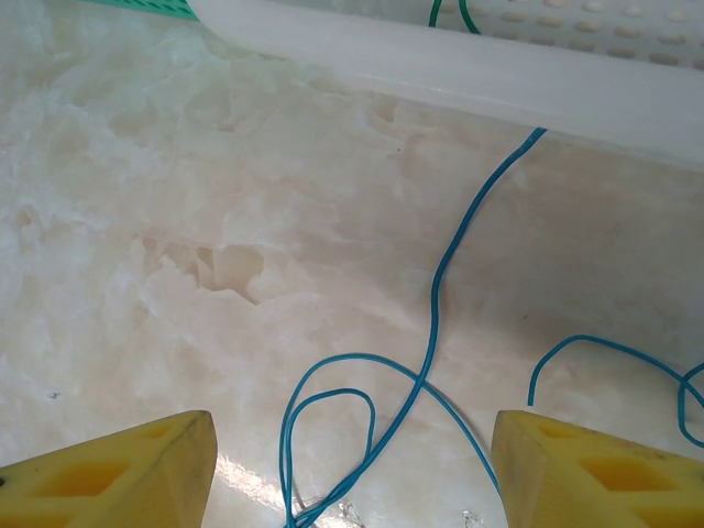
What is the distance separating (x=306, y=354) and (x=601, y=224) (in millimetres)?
140

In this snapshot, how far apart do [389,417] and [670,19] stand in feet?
0.66

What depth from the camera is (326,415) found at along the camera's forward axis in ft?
0.65

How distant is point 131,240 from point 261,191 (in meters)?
0.08

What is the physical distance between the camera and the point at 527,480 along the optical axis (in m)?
0.08

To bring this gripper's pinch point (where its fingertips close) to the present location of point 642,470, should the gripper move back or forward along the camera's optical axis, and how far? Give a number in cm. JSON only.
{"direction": "back", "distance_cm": 2.5}

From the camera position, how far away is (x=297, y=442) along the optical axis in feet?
0.65

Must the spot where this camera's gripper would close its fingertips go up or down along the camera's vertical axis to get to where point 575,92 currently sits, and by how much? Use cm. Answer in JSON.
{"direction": "up", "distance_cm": 7.0}

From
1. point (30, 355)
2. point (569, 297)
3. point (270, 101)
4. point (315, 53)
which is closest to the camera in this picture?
point (315, 53)

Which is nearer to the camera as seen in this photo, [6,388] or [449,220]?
[449,220]

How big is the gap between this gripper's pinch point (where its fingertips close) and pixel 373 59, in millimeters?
83

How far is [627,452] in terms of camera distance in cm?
7.1

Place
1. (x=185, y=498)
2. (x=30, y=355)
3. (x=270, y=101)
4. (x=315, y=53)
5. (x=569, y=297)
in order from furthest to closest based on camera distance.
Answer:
(x=30, y=355)
(x=270, y=101)
(x=569, y=297)
(x=315, y=53)
(x=185, y=498)

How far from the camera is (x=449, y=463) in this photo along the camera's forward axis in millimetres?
180

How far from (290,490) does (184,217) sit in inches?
5.81

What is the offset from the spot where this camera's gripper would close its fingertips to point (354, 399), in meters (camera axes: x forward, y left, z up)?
(0.101, 0.000, -0.024)

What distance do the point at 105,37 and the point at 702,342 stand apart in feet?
1.15

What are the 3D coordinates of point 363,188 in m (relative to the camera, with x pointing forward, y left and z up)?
(0.207, -0.005, 0.038)

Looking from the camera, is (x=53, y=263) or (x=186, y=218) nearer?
(x=186, y=218)

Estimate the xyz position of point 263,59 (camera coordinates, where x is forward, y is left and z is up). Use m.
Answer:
(0.232, 0.048, 0.113)

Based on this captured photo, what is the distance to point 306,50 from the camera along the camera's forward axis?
104 mm

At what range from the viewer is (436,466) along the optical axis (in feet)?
0.59

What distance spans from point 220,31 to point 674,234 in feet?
0.59

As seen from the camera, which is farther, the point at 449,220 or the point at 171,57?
the point at 171,57

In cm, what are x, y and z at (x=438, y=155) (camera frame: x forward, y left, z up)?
(20.0, -4.0, 5.2)

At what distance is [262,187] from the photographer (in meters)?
0.22

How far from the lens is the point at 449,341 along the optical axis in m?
0.19
